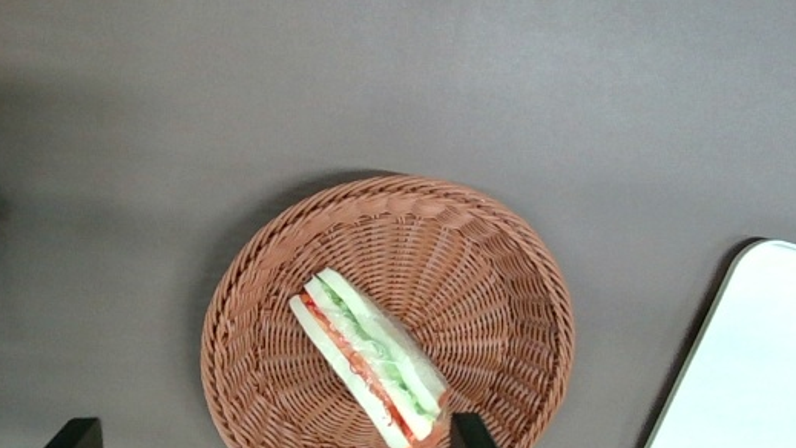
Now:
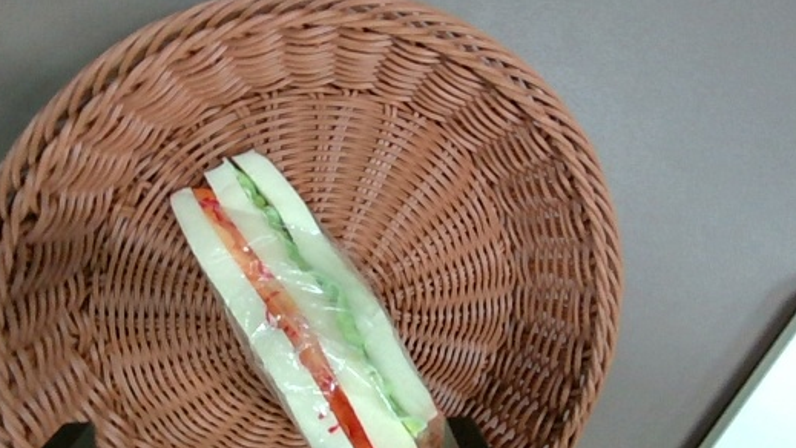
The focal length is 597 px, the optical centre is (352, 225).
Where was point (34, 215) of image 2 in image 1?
[226, 334]
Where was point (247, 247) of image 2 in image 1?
[334, 329]
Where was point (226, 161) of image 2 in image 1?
[314, 277]
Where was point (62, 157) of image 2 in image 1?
[233, 304]
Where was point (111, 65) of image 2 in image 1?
[246, 255]
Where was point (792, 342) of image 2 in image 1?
[730, 288]
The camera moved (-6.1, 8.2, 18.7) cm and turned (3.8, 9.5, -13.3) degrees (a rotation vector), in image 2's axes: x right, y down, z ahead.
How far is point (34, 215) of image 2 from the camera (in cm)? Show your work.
Same point in image 1: (226, 334)
Lens distortion: small
With the camera's turn undone = (226, 334) rotated by (-3.8, -9.5, 13.3) degrees = (88, 336)
Disparity in y = 336 - 215 = 121 px
Pixels from centre = 336 - 225 = 111 px
Depth = (focal length * move down - pixels from centre * move ahead) / disparity = (597 * 8.2 - 111 * 18.7) / 121 = (4895.4 - 2075.7) / 121 = 2819.7 / 121 = 23.3 cm
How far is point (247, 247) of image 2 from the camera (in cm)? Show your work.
Same point in image 1: (334, 329)
Lens distortion: small
With the camera's turn undone = (334, 329) rotated by (-3.8, -9.5, 13.3) degrees = (204, 354)
Disparity in y = 354 - 247 = 107 px
Pixels from centre = 354 - 225 = 129 px
Depth = (focal length * move down - pixels from centre * move ahead) / disparity = (597 * 8.2 - 129 * 18.7) / 107 = (4895.4 - 2412.3) / 107 = 2483.1 / 107 = 23.2 cm
